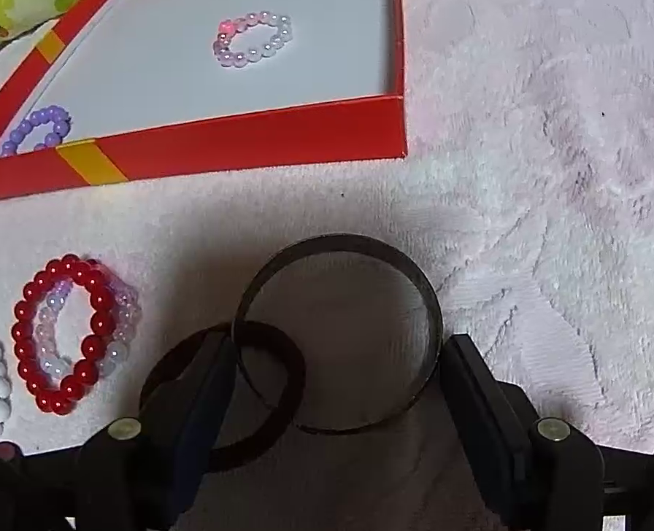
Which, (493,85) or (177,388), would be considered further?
(493,85)

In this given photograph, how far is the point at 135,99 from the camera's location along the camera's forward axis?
22.2 centimetres

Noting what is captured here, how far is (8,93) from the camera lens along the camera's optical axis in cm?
23.9

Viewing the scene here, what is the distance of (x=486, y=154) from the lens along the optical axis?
161 mm

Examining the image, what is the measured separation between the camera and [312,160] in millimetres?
171

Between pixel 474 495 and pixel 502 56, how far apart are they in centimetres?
19.1

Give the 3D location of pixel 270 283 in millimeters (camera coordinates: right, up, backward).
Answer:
(-19, -6, -150)

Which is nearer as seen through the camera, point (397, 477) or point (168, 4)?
point (397, 477)

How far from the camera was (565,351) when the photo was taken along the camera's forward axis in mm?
119

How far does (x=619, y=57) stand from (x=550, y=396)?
0.18 meters

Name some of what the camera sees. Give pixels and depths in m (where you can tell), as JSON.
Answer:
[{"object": "dark bangle", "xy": [336, 338]}, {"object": "pale pink fluffy blanket", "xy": [653, 148], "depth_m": 0.148}]

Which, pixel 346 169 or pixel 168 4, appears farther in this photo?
pixel 168 4

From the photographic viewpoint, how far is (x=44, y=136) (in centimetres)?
23.0

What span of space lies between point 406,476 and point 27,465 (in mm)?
93

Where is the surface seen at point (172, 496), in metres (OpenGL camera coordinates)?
(-0.026, -0.040, -0.066)

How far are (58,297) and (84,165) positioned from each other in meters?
0.06

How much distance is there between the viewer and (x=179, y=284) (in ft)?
0.52

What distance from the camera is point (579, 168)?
15.0 cm
